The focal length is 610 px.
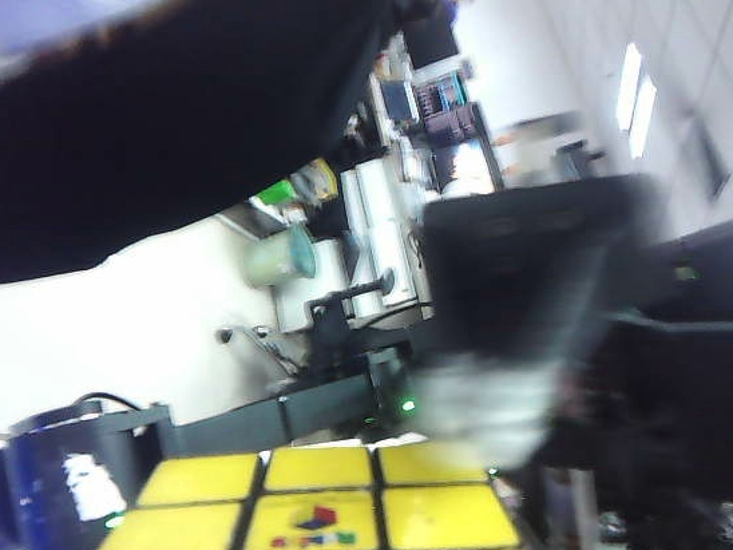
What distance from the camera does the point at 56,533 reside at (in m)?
0.286

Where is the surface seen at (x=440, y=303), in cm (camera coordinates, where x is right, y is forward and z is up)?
(1.7, 14.1, -0.7)

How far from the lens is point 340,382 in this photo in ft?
1.540

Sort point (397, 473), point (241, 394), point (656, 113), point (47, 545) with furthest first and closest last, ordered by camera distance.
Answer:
point (656, 113)
point (241, 394)
point (47, 545)
point (397, 473)

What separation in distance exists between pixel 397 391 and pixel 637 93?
3750 millimetres

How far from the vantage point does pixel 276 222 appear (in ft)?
8.263

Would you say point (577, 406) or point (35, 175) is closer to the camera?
point (577, 406)

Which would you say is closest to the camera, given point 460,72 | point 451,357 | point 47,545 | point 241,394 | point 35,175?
point 451,357

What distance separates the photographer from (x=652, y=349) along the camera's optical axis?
16.9cm

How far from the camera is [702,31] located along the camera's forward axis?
2.800 m

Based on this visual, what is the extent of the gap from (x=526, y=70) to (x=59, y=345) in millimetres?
4145

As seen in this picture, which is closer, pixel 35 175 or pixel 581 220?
pixel 581 220

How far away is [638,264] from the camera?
142 millimetres

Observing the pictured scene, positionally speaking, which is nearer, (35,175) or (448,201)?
(448,201)

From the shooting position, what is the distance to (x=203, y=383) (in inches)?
75.09

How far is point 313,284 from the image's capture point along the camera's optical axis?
248.3 cm

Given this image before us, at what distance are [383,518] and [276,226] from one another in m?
2.494

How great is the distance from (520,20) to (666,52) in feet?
5.771

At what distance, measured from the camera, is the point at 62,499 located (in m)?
0.290

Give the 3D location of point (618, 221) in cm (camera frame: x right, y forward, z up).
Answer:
(5.9, 14.2, 1.3)

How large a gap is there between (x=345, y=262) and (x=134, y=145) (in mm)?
1974

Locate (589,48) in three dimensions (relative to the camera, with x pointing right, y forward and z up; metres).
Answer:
(1.542, 4.197, 1.566)

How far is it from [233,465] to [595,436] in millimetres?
110
